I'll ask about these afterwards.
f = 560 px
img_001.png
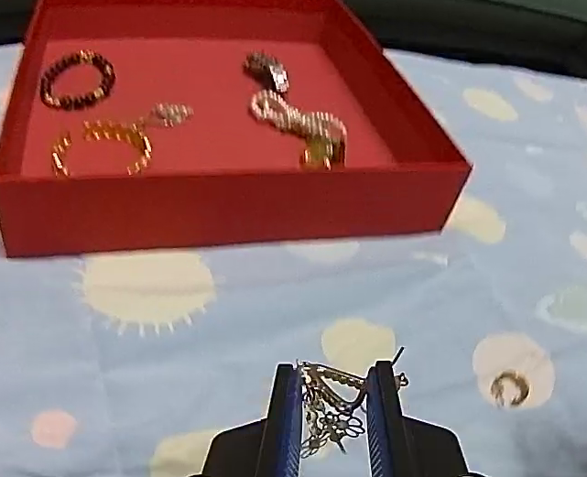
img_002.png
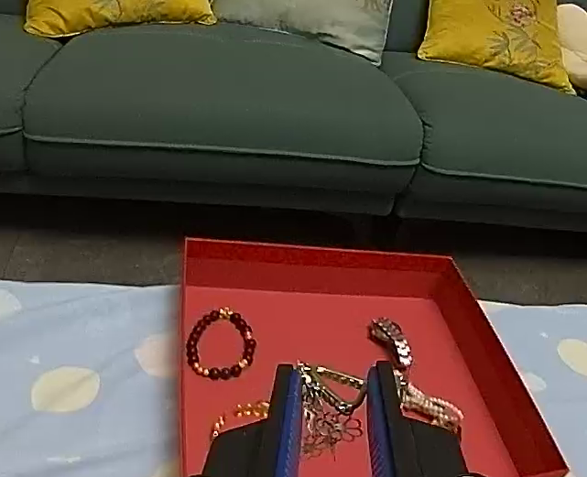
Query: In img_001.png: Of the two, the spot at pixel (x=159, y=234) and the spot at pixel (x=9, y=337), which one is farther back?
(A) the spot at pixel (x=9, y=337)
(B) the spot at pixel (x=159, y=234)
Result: B
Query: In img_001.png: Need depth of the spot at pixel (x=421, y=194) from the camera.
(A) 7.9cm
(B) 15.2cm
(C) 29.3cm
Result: C
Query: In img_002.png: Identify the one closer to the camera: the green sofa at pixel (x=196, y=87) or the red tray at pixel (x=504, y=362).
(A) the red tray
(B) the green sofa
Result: A
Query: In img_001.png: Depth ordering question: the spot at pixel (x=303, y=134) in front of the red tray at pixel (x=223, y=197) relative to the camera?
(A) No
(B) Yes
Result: A
